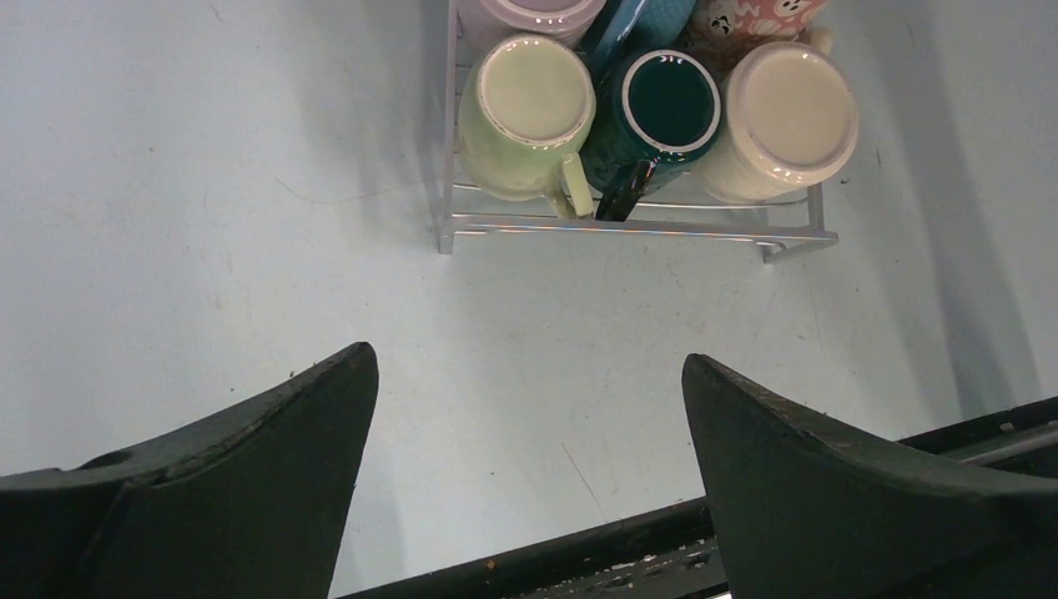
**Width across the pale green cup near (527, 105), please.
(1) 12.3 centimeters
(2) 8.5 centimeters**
(2) 8.5 centimeters

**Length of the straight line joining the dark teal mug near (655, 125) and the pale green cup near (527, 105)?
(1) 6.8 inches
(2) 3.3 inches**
(2) 3.3 inches

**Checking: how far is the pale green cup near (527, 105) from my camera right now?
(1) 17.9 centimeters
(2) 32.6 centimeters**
(2) 32.6 centimeters

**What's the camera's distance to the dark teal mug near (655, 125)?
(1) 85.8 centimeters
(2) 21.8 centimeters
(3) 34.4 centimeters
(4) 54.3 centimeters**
(3) 34.4 centimeters

